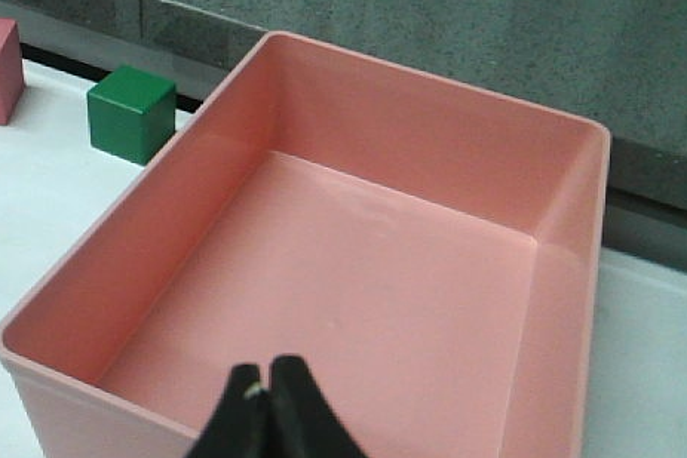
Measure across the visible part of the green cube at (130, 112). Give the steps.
True size ~ 6.5 cm
Edge pixels: (116, 154), (144, 73)
Size in the image = sqrt((144 - 116)**2 + (154 - 73)**2) = 86 px
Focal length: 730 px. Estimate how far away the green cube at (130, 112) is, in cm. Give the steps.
Distance = focal length * true size / size in the image = 730 * 6.5 / 86 = 55.2 cm
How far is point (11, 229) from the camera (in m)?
0.493
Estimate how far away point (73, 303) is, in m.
0.352
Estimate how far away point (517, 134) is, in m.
0.492
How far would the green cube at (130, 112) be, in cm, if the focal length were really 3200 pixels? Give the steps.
Distance = focal length * true size / size in the image = 3200 * 6.5 / 86 = 241.9 cm
